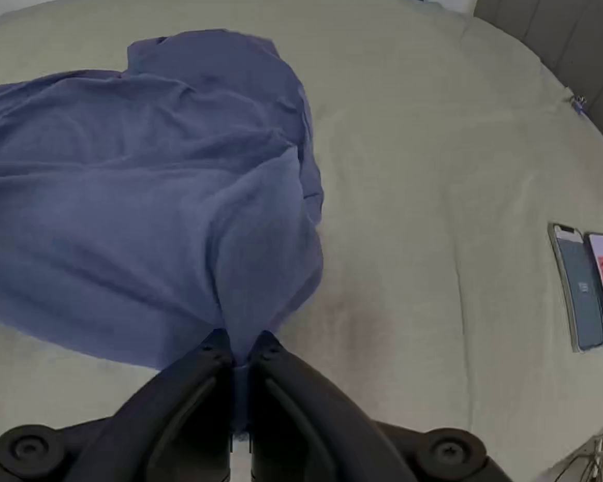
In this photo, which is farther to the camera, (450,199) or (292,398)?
(450,199)

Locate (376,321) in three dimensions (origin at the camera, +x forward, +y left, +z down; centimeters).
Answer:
(19.7, -5.2, 5.6)

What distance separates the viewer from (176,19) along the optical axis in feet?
1.254

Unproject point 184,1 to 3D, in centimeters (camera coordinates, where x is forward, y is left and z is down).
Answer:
(45.1, 23.1, -51.4)

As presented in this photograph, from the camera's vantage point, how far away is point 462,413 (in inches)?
6.84

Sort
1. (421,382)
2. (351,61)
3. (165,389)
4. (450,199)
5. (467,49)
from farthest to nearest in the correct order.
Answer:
(467,49)
(351,61)
(450,199)
(421,382)
(165,389)

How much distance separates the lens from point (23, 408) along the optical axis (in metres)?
0.128

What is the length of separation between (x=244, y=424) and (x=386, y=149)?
0.256m

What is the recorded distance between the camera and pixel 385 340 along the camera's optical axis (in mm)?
193

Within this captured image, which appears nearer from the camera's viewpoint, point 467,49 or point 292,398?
point 292,398

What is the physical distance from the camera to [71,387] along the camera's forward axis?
14.2cm

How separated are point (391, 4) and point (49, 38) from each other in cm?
83.1

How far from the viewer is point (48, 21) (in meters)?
0.392

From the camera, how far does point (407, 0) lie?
671 millimetres

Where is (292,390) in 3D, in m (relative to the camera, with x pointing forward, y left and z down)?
(0.075, 0.001, 0.041)

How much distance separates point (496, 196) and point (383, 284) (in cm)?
17.4

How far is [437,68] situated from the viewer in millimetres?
392

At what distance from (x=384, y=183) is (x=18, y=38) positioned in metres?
0.835

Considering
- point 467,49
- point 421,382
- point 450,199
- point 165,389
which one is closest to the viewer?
point 165,389

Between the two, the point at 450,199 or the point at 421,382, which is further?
the point at 450,199

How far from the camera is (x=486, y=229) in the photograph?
0.245 m

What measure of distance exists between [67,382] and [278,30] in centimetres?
51.5
